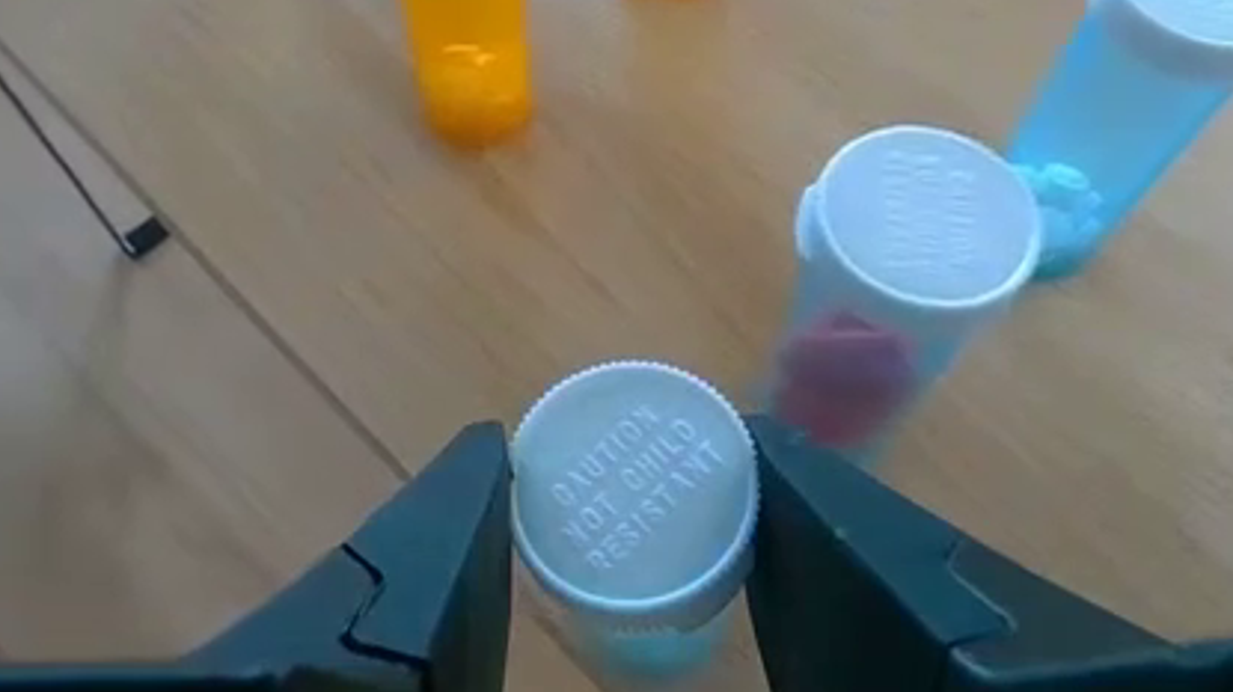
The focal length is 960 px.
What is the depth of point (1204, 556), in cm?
15.1
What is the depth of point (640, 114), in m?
0.200
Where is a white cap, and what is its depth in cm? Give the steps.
Pixel: (634, 455)
Edge pixels: (634, 363), (634, 625)
Size in pixels = 625 - 363 = 262 px
Actual size ≈ 2.6 cm
Depth = focal length · actual size / size in pixels = 960 · 2.6 / 262 = 9.5 cm
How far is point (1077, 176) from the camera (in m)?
0.159
